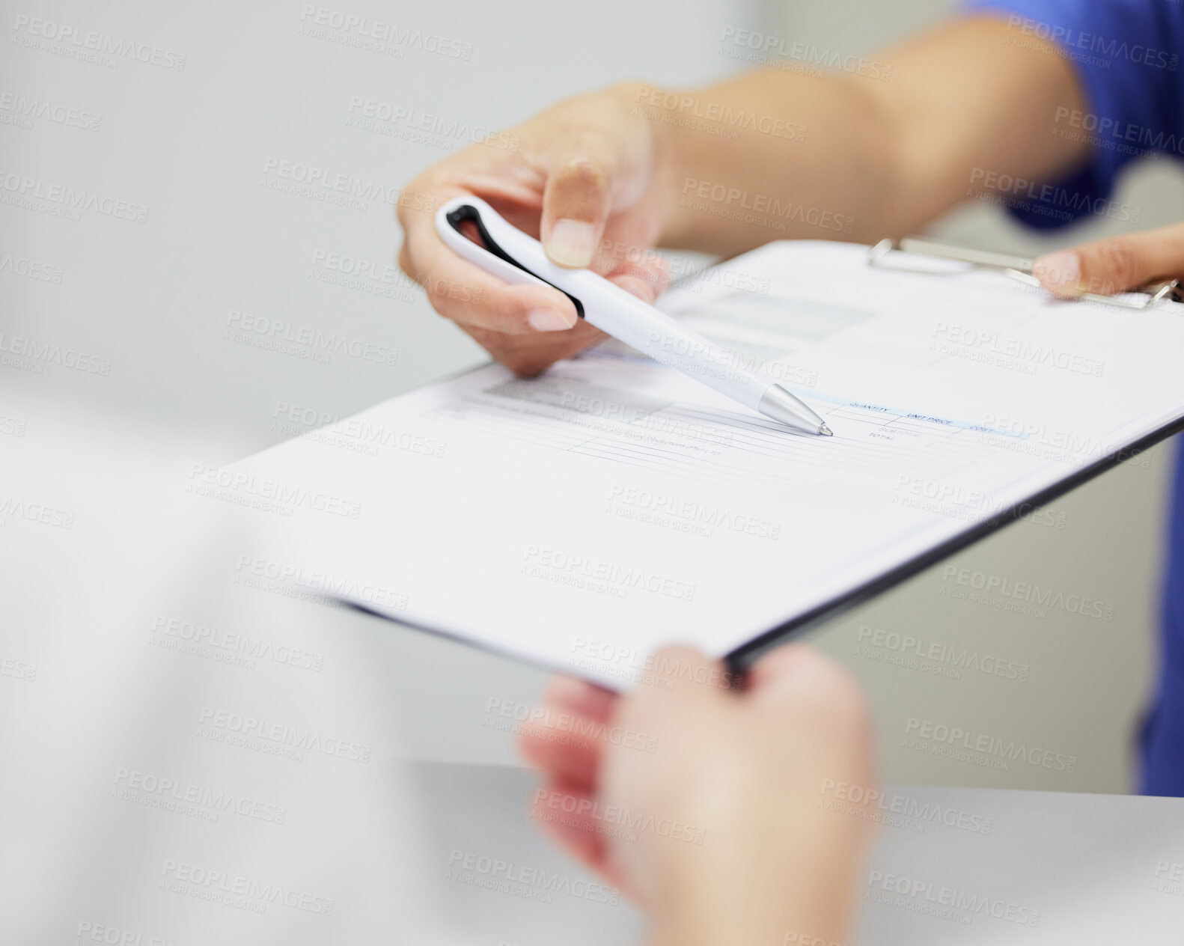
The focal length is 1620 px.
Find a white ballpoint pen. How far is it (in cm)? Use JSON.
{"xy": [617, 310], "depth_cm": 45.9}
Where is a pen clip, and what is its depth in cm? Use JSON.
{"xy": [492, 244], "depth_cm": 49.2}
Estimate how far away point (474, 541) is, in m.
0.386
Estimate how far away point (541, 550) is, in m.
0.382
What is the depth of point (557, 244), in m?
0.481
